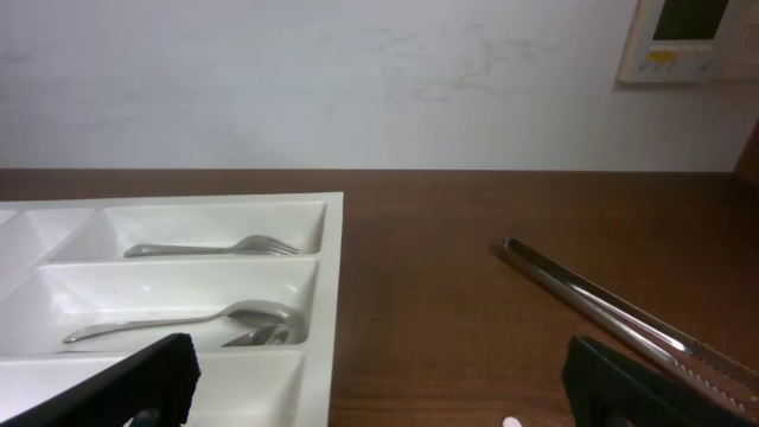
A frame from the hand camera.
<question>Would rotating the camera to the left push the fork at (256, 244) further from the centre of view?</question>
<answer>no</answer>
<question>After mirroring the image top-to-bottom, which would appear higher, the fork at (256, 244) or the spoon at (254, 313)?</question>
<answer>the spoon</answer>
